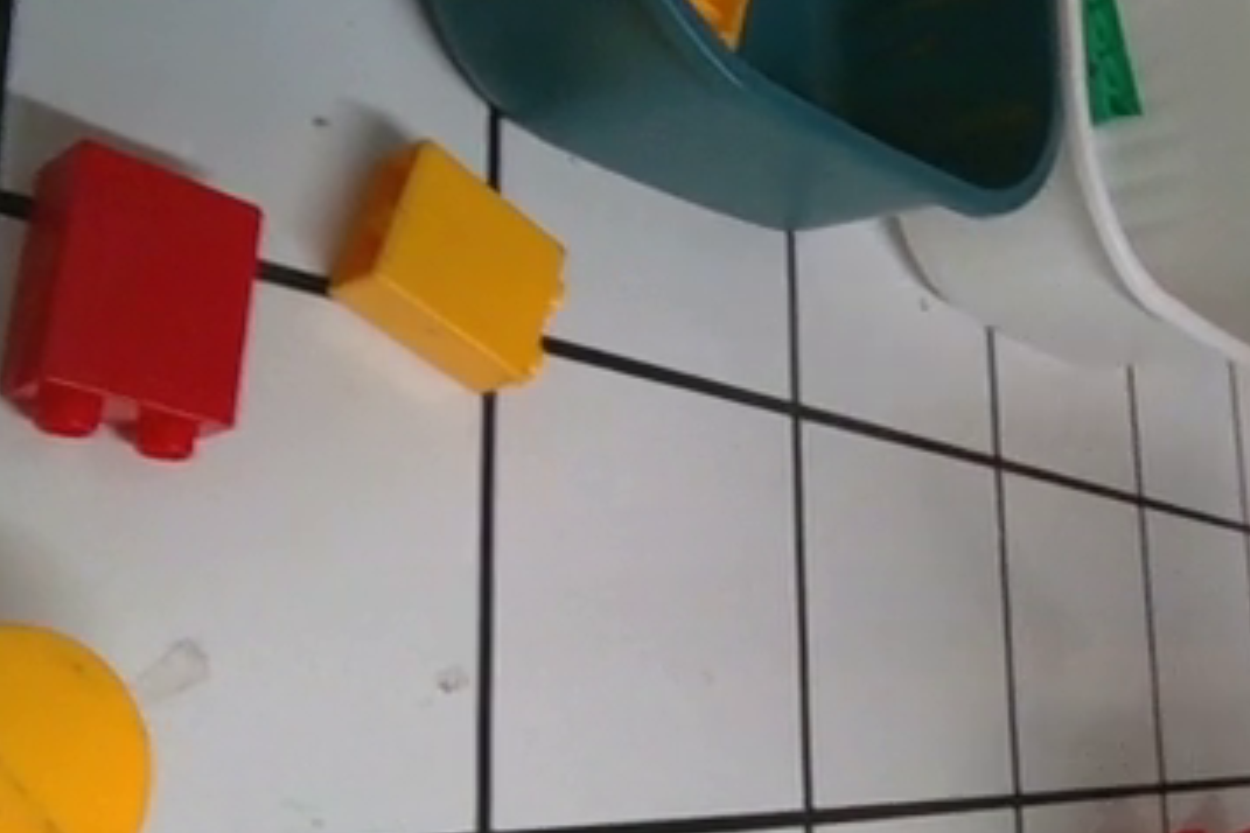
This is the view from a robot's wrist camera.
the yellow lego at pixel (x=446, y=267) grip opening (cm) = 4
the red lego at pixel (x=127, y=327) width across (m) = 0.03
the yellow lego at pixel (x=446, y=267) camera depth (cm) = 25
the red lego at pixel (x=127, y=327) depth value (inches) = 8
